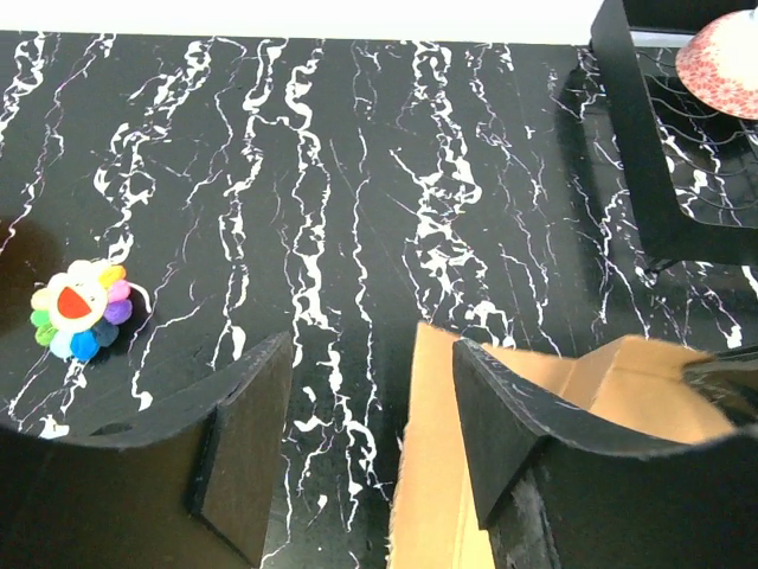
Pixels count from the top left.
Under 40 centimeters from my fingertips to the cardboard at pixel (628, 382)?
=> Yes
